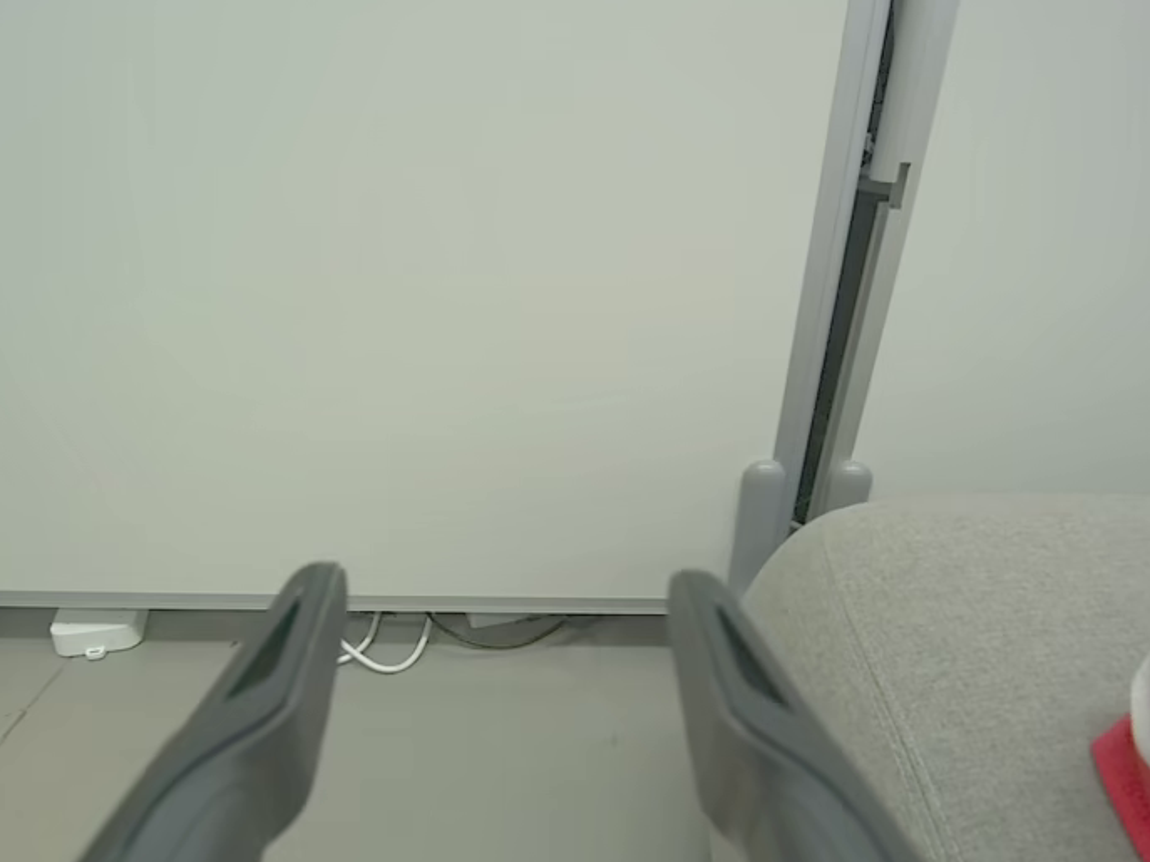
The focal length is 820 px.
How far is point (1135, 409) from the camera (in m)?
0.717
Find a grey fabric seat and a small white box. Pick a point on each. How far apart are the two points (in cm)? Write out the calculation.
Grey fabric seat: at (963, 616), depth ~ 37.5 cm
Small white box: at (92, 633), depth ~ 90.2 cm
Gap across the image ~ 67.9 cm
Depth gap = 90.2 - 37.5 = 52.7 cm
Total distance = sqrt(gap across the image**2 + depth gap**2) = sqrt(67.9**2 + 52.7**2) = 86.0 cm
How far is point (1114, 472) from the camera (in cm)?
75.1
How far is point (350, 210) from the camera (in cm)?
65.9
